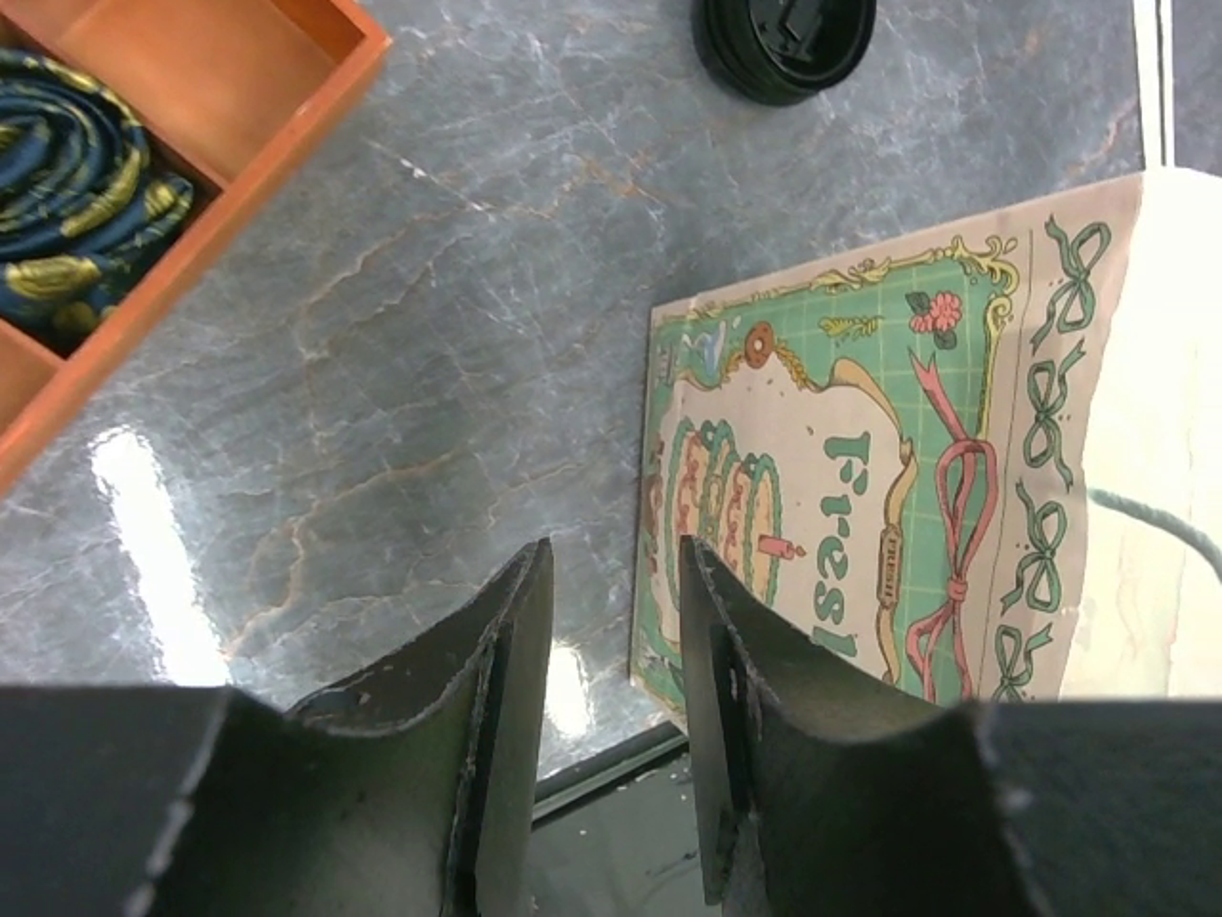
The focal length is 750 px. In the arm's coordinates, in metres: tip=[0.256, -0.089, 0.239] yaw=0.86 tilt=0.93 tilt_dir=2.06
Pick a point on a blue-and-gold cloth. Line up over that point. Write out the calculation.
Blue-and-gold cloth: pixel (90, 214)
Spot straight below the gripper: (408, 484)
Error right in the image ≈ -0.113 m
Error up in the image ≈ 0.098 m
Image right, in the arm's axes = (cos(yaw), sin(yaw)) = (cos(0.86), sin(0.86)) = (0.652, 0.758)
Image up, in the arm's axes = (-sin(yaw), cos(yaw)) = (-0.758, 0.652)
Move = error right · image right + error up · image up = -0.113 · (0.652, 0.758) + 0.098 · (-0.758, 0.652) = (-0.148, -0.022) m
Goal = tip + move = (0.256, -0.089) + (-0.148, -0.022) = (0.108, -0.111) m
Distance to move = √((-0.148)² + (-0.022)²) = 0.150 m
Already lined up (within 0.02 m)? 0.150 ≥ 0.02, so no
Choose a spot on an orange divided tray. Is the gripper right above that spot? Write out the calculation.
Orange divided tray: pixel (239, 85)
Spot straight below the gripper: (408, 484)
Error right in the image ≈ -0.069 m
Error up in the image ≈ 0.172 m
Image right, in the arm's axes = (cos(yaw), sin(yaw)) = (cos(0.86), sin(0.86)) = (0.652, 0.758)
Image up, in the arm's axes = (-sin(yaw), cos(yaw)) = (-0.758, 0.652)
Move = error right · image right + error up · image up = -0.069 · (0.652, 0.758) + 0.172 · (-0.758, 0.652) = (-0.175, 0.060) m
Goal = tip + move = (0.256, -0.089) + (-0.175, 0.060) = (0.081, -0.029) m
Distance to move = √((-0.175)² + 0.060²) = 0.185 m
Lined up (within 0.02 m)? 0.185 ≥ 0.02, so no
